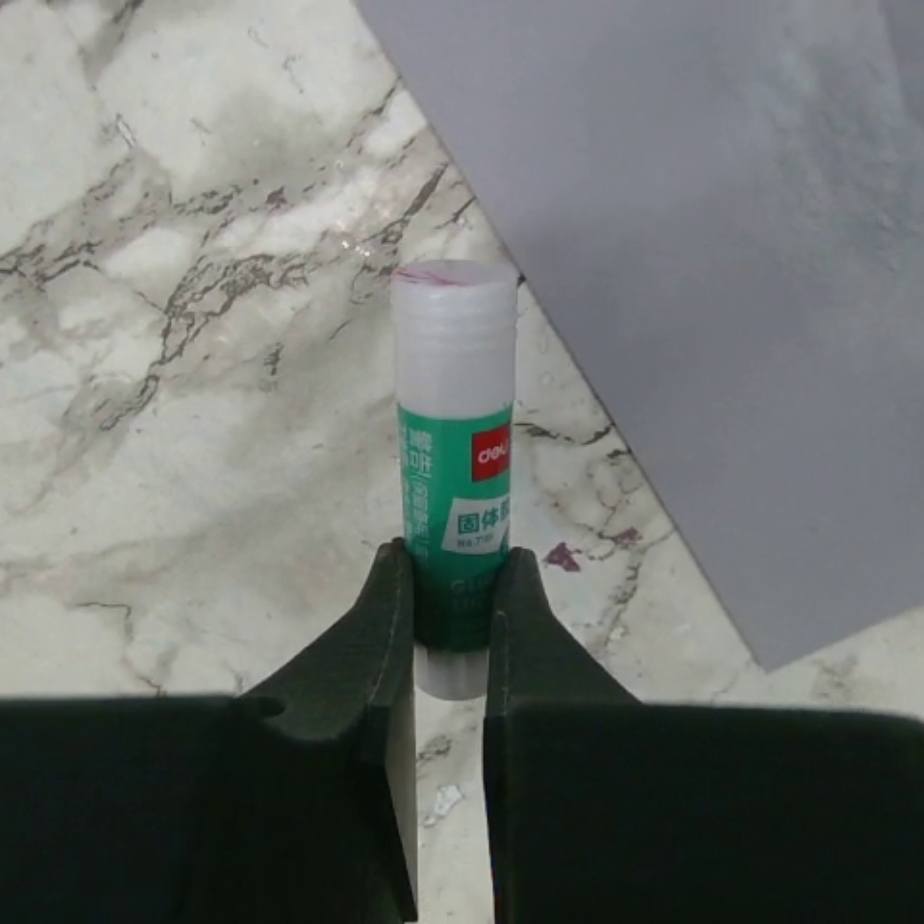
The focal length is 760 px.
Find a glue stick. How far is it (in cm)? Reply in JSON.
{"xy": [453, 307], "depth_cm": 10.9}
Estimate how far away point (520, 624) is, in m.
0.102
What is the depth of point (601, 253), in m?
0.166
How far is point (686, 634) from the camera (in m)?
0.200
